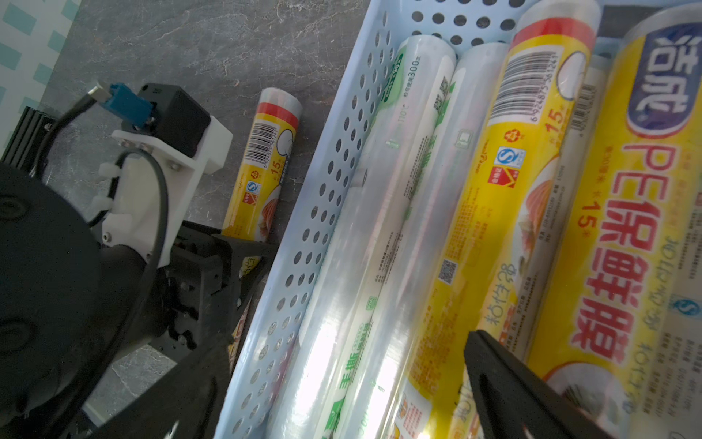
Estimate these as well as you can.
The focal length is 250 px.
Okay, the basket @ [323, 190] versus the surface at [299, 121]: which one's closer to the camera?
basket @ [323, 190]
